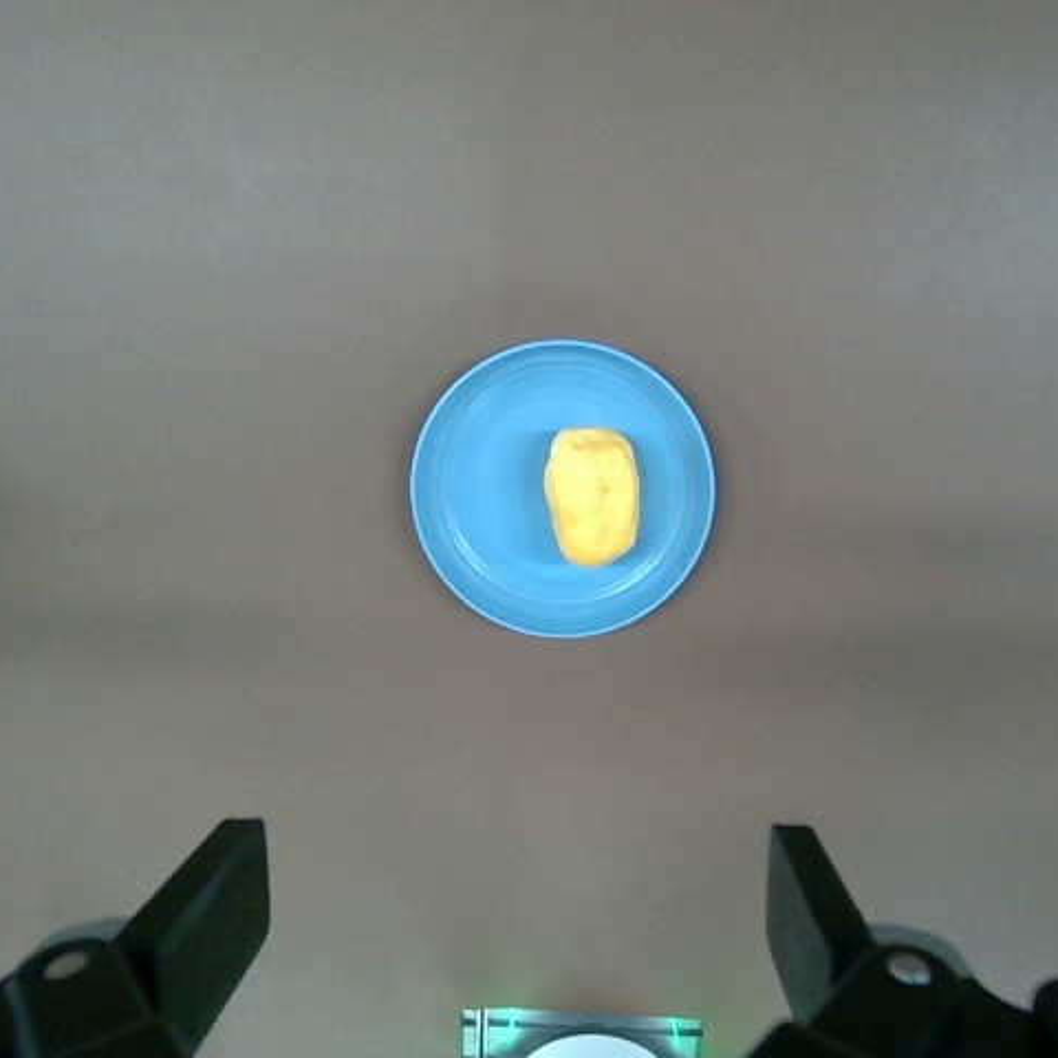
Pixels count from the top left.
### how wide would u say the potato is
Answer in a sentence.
The potato is approximately 2.2 inches in width.

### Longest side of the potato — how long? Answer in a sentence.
The overall length of the potato works out to 3.4 inches.

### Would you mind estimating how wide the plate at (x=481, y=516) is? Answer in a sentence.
The physical width of the plate at (x=481, y=516) comes out to 7.8 inches.

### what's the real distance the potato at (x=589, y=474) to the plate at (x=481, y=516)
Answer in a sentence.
As the crow flies, the potato at (x=589, y=474) to the plate at (x=481, y=516) is 3.7 inches.

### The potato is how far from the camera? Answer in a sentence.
Seen from the camera, the potato lies at a depth of 20.7 inches.

